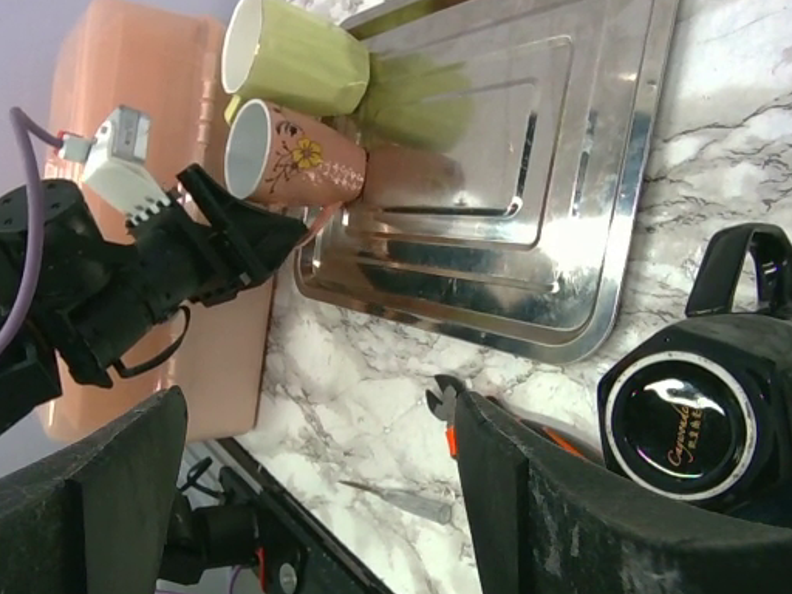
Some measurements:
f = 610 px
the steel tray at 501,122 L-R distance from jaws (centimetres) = 11.5 right
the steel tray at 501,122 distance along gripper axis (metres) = 0.282
